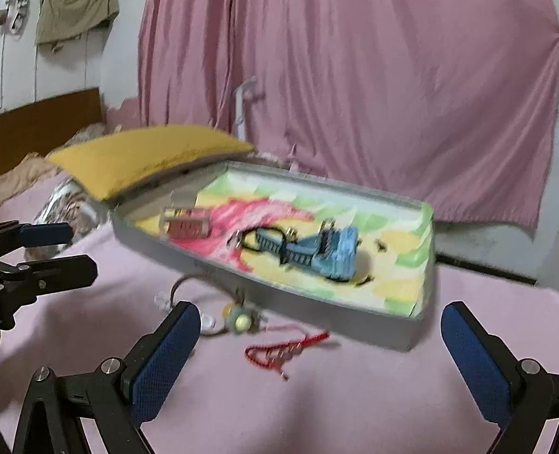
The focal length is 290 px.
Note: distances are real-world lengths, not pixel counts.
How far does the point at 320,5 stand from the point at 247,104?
0.648 metres

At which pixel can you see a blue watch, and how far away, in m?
(335, 256), 0.248 m

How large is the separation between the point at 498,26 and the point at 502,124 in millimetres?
443

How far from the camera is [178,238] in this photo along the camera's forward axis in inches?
12.33

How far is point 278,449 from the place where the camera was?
13.4cm

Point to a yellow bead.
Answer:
[239, 319]

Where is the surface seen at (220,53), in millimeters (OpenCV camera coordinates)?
(-357, -950, 1357)

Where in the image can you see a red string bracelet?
(286,349)

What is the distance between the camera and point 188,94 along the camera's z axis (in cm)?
159.8

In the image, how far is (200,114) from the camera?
5.270 feet

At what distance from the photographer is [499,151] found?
36.70 inches

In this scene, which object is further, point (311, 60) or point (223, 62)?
point (223, 62)

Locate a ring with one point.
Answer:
(253, 239)

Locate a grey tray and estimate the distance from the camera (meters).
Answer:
[354, 309], 0.191 meters

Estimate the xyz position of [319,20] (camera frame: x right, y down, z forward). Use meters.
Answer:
(0.153, -0.968, 1.083)

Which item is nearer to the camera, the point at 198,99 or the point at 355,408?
the point at 355,408

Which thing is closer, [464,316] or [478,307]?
[464,316]

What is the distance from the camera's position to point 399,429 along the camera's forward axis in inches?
5.44

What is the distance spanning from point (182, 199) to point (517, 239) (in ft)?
4.810

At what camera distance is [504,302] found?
0.227 meters

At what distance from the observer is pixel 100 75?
6.597ft

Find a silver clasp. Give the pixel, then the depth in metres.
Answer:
(188,223), 0.308 metres

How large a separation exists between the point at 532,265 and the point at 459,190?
2.049 feet
